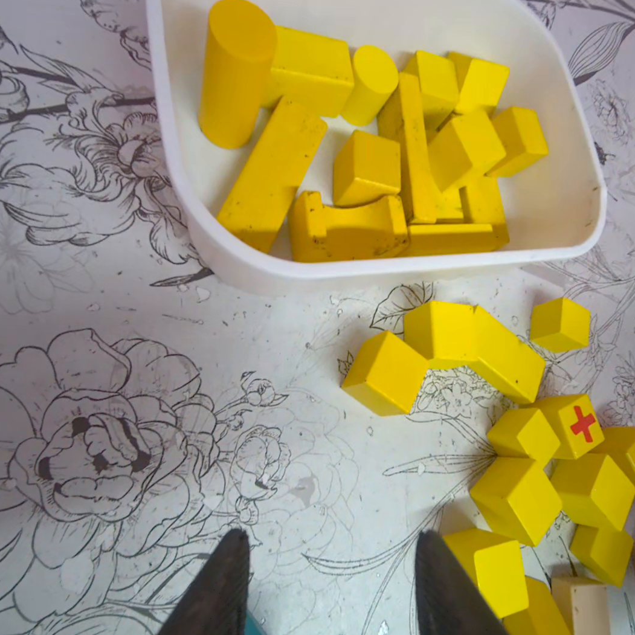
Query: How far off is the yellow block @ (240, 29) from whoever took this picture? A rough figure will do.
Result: 17 centimeters
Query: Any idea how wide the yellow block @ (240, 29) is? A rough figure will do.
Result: 3 centimeters
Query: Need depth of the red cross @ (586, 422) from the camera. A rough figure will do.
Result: 24 centimeters
